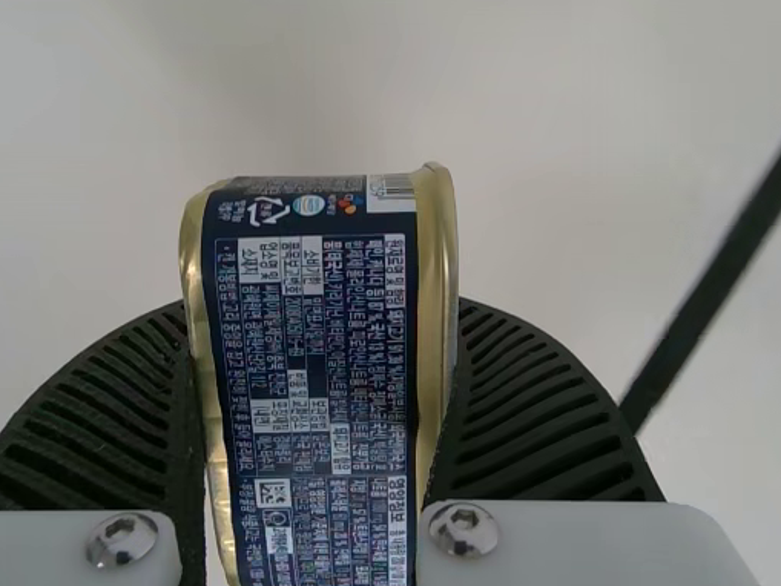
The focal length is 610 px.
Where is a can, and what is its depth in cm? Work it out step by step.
Position in the image: (310, 275)
Edges: (195, 377), (451, 377)
Apparent span = 451 - 195 = 256 px
Real span ≈ 4.4 cm
Distance from the camera = focal length * real span / apparent span = 610 * 4.4 / 256 = 10.5 cm
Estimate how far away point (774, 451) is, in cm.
31.0
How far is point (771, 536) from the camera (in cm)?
31.2
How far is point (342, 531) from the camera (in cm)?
11.3
